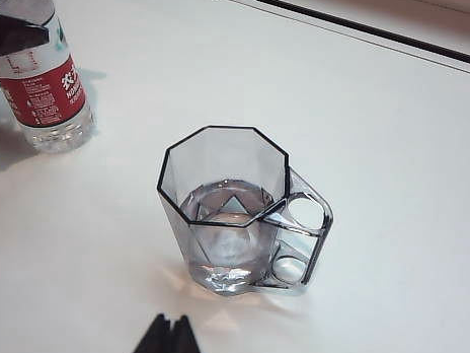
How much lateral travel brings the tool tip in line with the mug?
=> 1.2 cm right
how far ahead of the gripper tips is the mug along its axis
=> 20.8 cm
